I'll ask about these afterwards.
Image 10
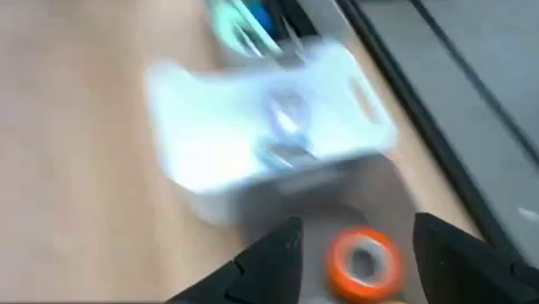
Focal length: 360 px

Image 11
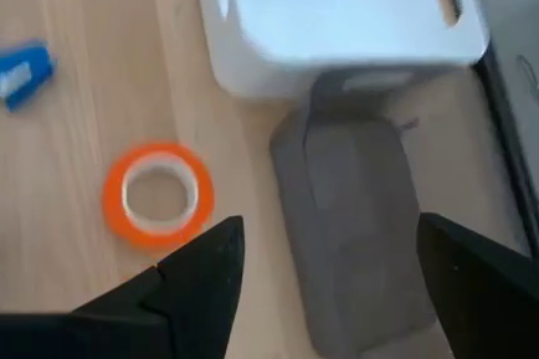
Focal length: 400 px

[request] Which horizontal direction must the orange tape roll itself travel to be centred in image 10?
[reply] Left
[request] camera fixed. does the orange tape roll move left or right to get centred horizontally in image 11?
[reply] Right
